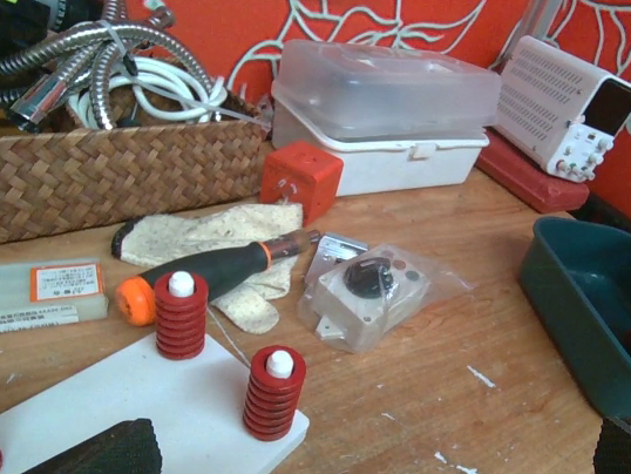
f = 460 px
Operator: Along the gripper's forward direction, how far do the fingertips have left to the wicker basket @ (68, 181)? Reply in plain English.
Robot: In the pointing direction, the distance still to close between the jaws and the wicker basket is 261 millimetres.
Operator: How far must you still advance to be level with the small red spring @ (272, 397)? Reply in plain English.
Robot: The along-axis distance from the fingertips to the small red spring @ (272, 397) works out to 118 millimetres.
Operator: What's the horizontal offset of the small red spring @ (272, 397) from the tool tip in this view? Reply in plain English.
Robot: The side offset from the fingertips to the small red spring @ (272, 397) works out to 55 millimetres left.
